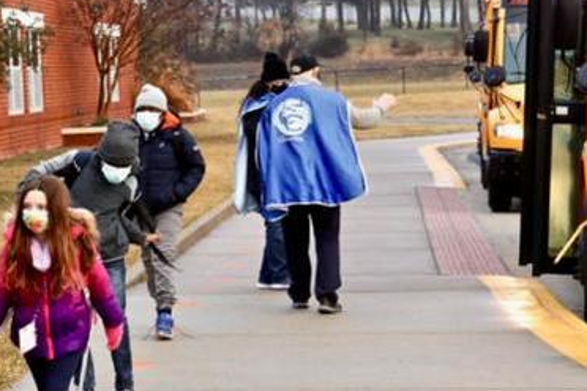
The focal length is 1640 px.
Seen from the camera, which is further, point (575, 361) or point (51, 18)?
point (51, 18)

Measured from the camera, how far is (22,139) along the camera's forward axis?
3214 cm

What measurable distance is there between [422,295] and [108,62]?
26.6 metres

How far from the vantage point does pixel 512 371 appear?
28.4ft

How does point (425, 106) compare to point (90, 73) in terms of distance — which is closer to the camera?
point (90, 73)

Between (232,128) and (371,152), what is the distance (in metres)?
10.8

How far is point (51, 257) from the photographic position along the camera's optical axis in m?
6.19

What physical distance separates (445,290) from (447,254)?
258cm

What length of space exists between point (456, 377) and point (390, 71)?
65.4m

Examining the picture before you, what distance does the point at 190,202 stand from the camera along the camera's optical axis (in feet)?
64.6

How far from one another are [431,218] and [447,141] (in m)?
19.2

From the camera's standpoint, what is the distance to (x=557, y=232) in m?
11.0

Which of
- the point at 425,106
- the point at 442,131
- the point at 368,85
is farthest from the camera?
the point at 368,85

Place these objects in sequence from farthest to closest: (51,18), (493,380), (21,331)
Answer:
(51,18) > (493,380) > (21,331)

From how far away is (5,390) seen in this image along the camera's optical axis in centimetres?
825

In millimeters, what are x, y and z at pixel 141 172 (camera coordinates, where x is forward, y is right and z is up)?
(9731, -906, 136)

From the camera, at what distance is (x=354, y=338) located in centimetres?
998

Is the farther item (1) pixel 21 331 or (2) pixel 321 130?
(2) pixel 321 130

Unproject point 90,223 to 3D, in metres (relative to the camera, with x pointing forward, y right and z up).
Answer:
(6.39, -0.79, -0.11)

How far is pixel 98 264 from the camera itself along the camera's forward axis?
21.1ft

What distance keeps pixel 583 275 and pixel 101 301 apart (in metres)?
4.43

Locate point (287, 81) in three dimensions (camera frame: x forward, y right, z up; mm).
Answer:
(11620, -39, 813)

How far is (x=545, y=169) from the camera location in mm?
10731
